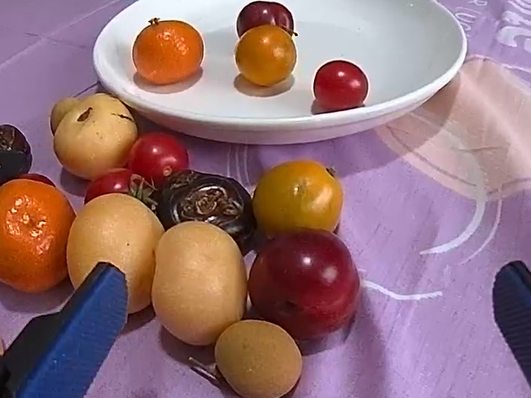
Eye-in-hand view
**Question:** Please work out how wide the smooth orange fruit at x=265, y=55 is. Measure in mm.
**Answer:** About 37 millimetres

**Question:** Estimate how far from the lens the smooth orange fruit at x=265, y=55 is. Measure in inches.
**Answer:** About 10.9 inches

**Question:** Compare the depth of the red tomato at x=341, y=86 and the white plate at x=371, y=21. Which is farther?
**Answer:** The white plate

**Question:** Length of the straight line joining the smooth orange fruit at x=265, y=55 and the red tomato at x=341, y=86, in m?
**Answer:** About 0.052 metres

